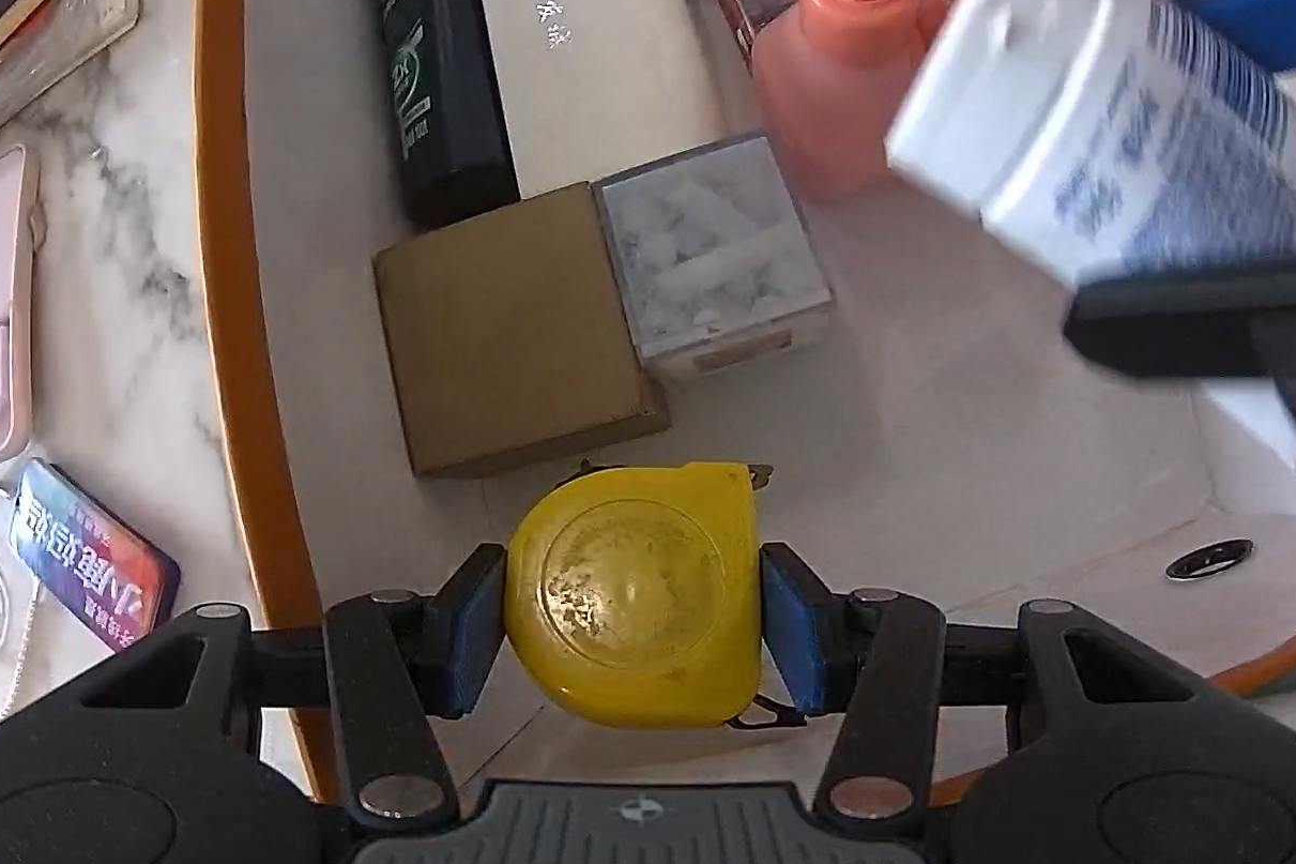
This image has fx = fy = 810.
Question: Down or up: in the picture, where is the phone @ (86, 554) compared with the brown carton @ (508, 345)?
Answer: down

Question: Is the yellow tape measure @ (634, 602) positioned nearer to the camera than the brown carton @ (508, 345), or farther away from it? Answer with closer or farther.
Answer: closer

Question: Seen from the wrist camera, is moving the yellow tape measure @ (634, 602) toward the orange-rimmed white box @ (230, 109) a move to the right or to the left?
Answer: left

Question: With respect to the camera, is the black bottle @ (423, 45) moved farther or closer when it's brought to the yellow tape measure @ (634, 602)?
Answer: closer

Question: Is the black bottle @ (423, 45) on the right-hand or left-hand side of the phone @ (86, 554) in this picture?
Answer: right

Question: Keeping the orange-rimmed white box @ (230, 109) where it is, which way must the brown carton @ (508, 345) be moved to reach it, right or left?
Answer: left

